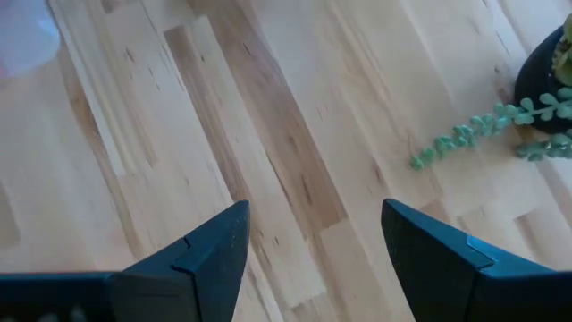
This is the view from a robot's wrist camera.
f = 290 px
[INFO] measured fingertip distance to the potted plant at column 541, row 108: 9.2 in
